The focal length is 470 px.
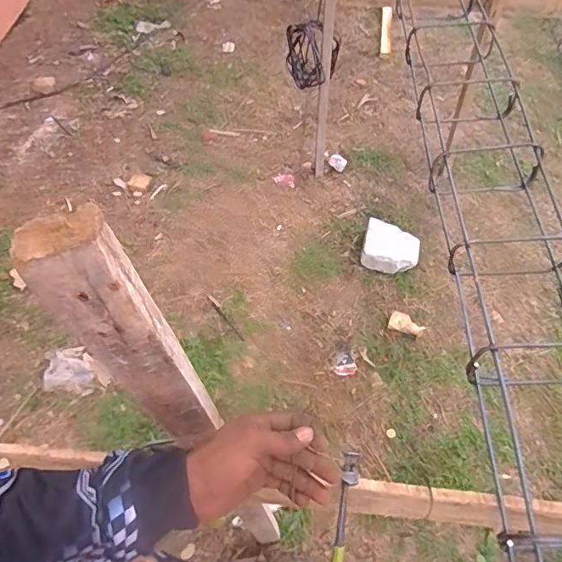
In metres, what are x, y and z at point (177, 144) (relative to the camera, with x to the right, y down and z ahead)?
(-0.479, -0.628, 2.211)

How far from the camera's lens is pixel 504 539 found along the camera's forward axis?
0.526 meters

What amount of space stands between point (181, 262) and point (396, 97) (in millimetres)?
1410

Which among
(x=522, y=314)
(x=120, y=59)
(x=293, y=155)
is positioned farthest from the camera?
(x=120, y=59)

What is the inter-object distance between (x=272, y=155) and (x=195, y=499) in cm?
193.5

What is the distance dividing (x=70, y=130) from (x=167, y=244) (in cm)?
82.9

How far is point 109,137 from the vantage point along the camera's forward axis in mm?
2222

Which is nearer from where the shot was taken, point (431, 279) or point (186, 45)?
point (431, 279)

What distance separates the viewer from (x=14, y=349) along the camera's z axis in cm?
160.7

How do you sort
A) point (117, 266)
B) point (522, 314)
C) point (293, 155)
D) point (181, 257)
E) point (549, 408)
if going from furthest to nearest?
point (293, 155), point (181, 257), point (522, 314), point (549, 408), point (117, 266)

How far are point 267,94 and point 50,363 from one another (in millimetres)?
1648

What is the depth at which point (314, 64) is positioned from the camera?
1786 mm

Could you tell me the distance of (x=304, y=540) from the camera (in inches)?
48.52

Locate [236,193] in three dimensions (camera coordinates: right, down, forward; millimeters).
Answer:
(-188, -368, 2021)

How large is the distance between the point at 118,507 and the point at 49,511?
5.3 centimetres

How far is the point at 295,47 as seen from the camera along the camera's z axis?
170.6 cm

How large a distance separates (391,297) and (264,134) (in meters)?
1.045

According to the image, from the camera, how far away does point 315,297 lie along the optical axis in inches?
68.67

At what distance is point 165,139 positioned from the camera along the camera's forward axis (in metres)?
2.224

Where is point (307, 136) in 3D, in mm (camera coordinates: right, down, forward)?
(127, -682, 2247)

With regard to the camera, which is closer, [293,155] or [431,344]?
[431,344]

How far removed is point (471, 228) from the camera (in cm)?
188.3

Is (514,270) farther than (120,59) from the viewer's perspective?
No
